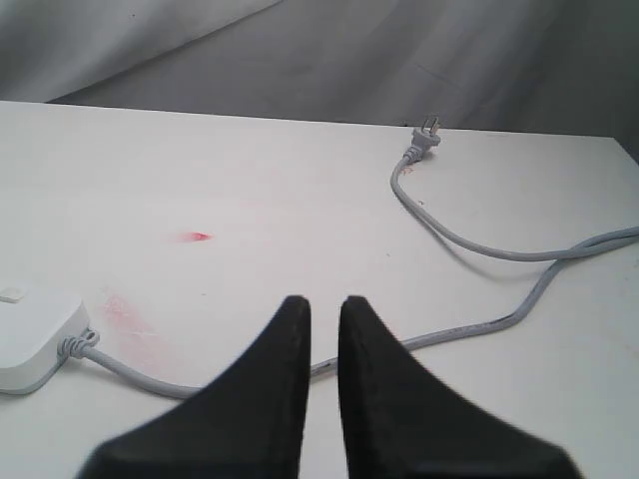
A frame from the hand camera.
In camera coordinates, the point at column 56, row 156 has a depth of 577 mm.
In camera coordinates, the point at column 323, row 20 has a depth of 879 mm.
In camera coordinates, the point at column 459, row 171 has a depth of 573 mm.
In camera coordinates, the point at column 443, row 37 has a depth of 877 mm.
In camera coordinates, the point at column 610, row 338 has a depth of 365 mm.
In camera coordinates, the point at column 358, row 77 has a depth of 926 mm.
